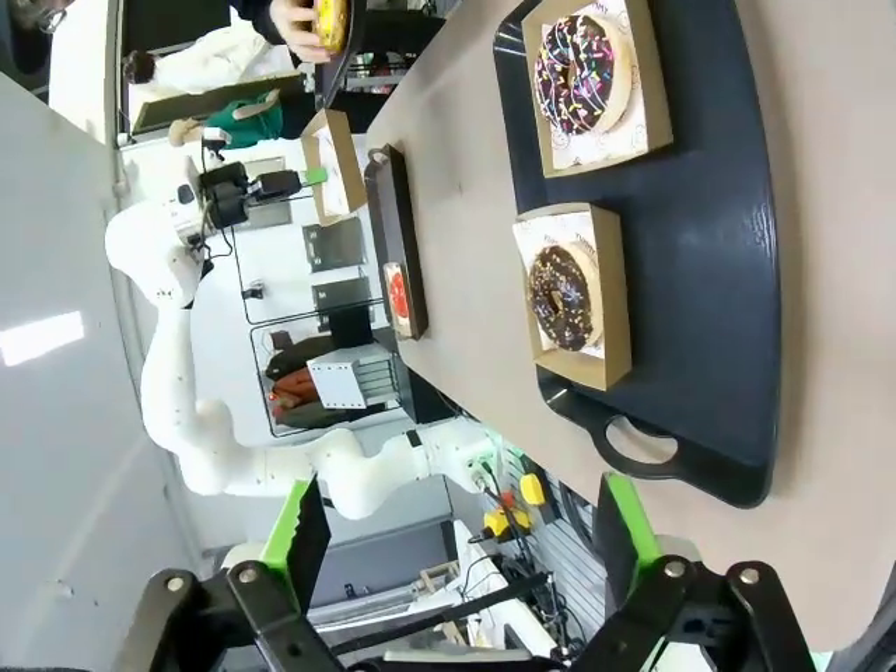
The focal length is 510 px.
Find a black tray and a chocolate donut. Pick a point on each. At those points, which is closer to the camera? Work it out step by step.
Black tray: pixel (692, 202), depth: about 29.8 cm
Chocolate donut: pixel (564, 290), depth: about 41.8 cm
Compare the depths: 29.8 < 41.8
Closer to the camera: black tray
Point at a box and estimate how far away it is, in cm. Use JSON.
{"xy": [641, 132], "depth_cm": 29.0}
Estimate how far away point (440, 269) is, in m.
0.845
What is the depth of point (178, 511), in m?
3.770
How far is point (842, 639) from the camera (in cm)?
21.3
